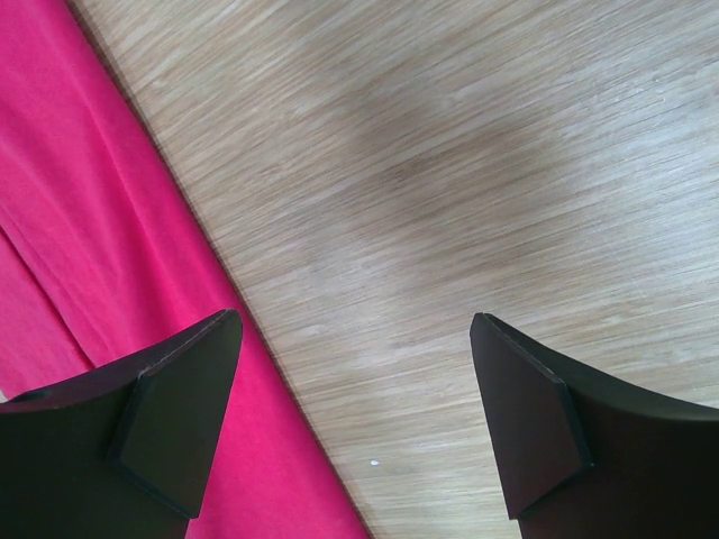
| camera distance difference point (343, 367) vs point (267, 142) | 1.2 inches |
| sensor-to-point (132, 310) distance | 9.3 inches |
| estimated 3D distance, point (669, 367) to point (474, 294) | 3.0 inches |
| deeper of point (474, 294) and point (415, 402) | Point (415, 402) |
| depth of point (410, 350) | 7.8 inches |
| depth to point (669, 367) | 6.4 inches |
